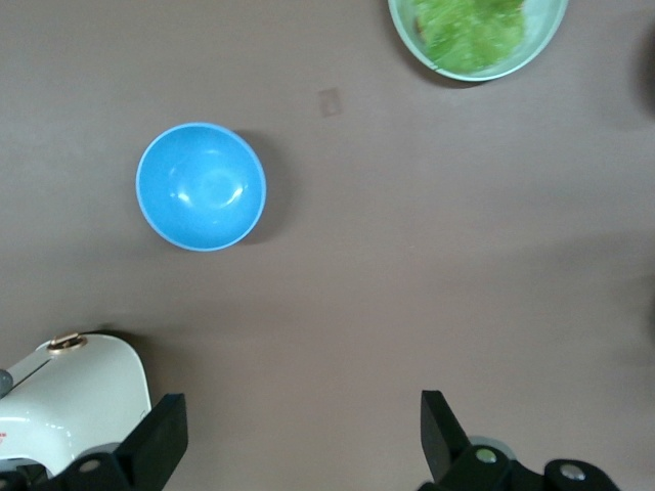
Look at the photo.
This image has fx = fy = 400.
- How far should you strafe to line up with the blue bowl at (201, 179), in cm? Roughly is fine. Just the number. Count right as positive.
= -14
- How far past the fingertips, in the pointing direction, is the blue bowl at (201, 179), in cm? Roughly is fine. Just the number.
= 31
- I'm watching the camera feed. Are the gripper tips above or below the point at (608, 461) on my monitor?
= above
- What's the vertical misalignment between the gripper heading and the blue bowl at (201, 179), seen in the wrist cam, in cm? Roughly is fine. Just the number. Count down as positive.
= -12
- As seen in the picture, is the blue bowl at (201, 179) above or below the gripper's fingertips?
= above
